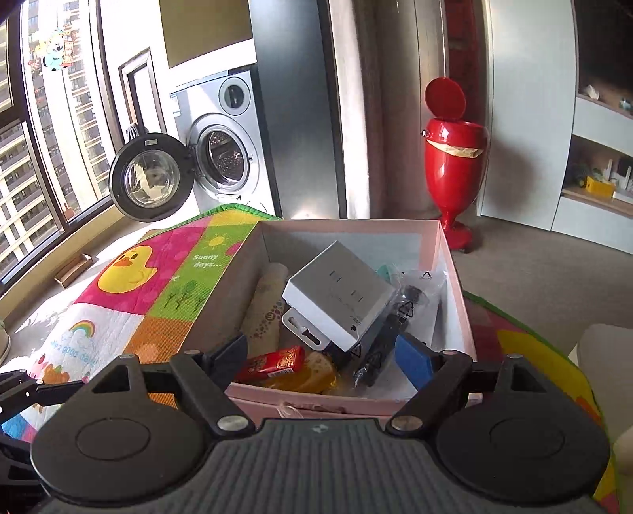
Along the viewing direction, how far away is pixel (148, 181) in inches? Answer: 57
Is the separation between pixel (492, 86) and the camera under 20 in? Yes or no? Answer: no
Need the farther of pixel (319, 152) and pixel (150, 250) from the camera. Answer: pixel (319, 152)
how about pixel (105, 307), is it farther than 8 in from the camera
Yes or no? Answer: yes
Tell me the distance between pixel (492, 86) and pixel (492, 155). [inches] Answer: 14
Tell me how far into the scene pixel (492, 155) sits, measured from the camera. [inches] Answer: 47
